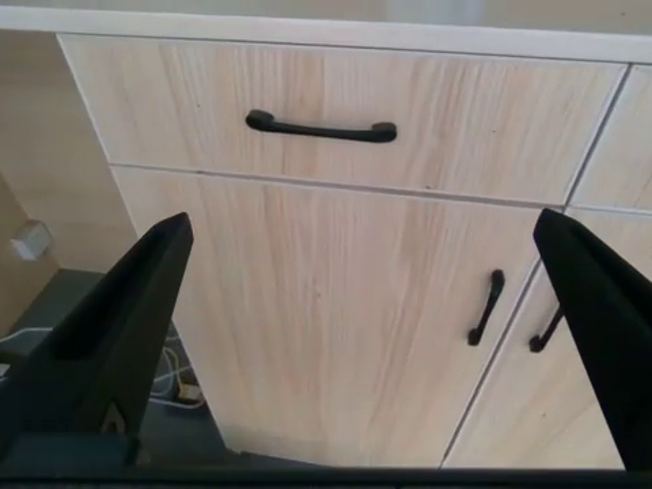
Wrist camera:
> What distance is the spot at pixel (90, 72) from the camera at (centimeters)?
35.0 cm
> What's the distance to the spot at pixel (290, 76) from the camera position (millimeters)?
330 mm
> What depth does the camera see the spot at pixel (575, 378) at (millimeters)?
616 mm
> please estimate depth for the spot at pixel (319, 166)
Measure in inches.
15.4 in
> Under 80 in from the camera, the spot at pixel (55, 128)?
Yes
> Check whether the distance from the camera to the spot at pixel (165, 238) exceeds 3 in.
Yes
